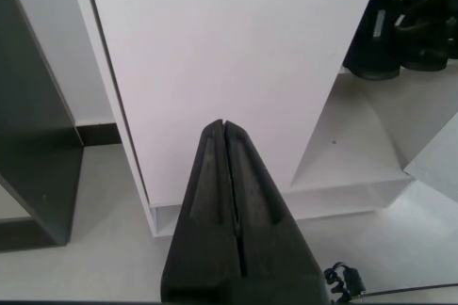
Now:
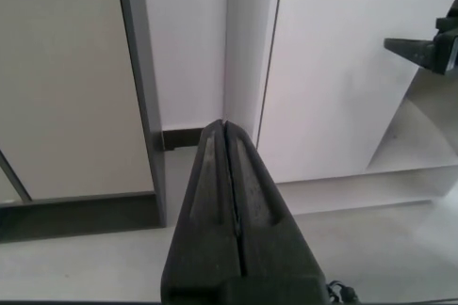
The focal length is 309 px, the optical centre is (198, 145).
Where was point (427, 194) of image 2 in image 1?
[370, 204]
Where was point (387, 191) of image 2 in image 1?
[324, 202]
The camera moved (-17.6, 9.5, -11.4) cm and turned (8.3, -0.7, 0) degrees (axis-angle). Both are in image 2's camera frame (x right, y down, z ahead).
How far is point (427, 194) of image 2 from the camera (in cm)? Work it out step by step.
In image 1: (370, 204)
Lens distortion: small
With the camera's turn undone = (370, 204) rotated by (-8.3, 0.7, 0) degrees = (382, 253)
Shift in y = 253 - 194 = 59 px
Pixels from centre = 253 - 145 = 108 px
Depth = (focal length * move down - pixels from centre * move ahead) / shift = (309 * 9.5 - 108 * (-11.4)) / 59 = (2935.5 - (-1231.2)) / 59 = 4166.7 / 59 = 70.6 cm
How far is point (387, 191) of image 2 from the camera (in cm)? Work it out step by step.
In image 1: (324, 202)
Lens distortion: small
With the camera's turn undone = (324, 202) rotated by (-8.3, 0.7, 0) degrees = (333, 250)
Shift in y = 250 - 191 = 59 px
Pixels from centre = 250 - 145 = 105 px
Depth = (focal length * move down - pixels from centre * move ahead) / shift = (309 * 9.5 - 105 * (-11.4)) / 59 = (2935.5 - (-1197)) / 59 = 4132.5 / 59 = 70.0 cm
